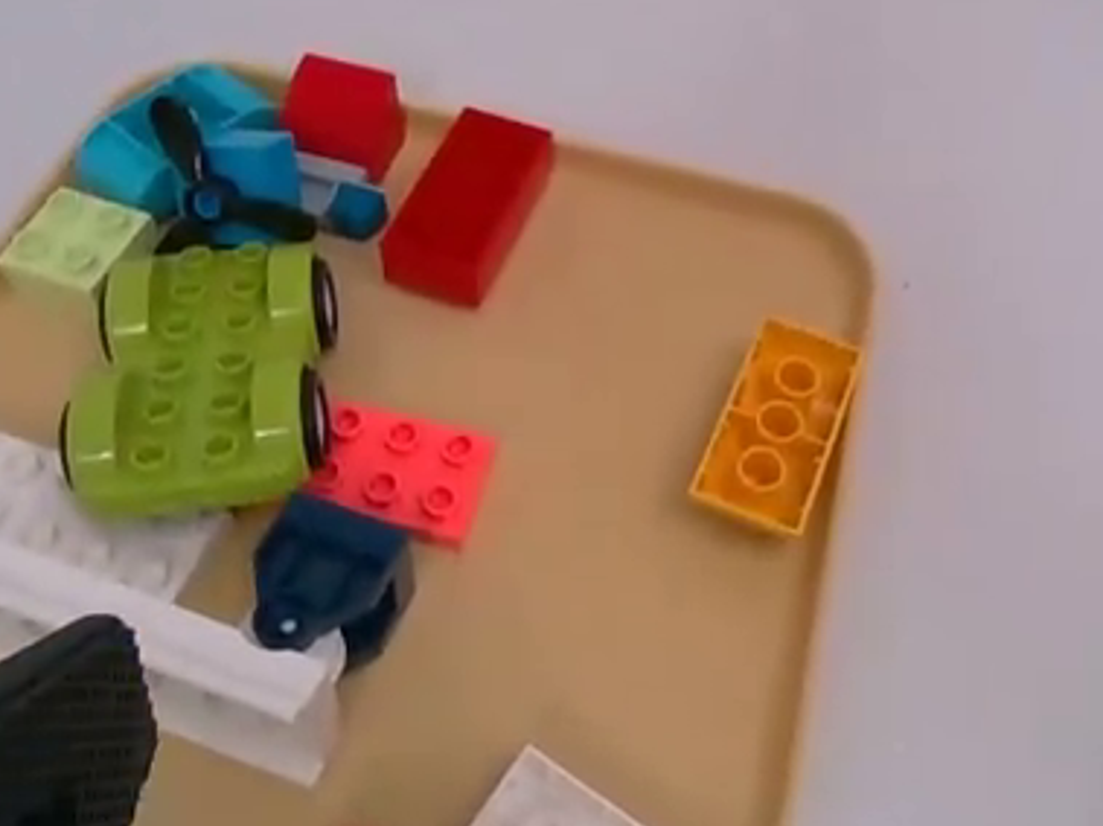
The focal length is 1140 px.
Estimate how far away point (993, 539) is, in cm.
33.1
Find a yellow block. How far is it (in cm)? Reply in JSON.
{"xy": [784, 417], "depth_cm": 32.3}
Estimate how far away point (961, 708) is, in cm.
30.0
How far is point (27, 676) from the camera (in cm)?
7.9
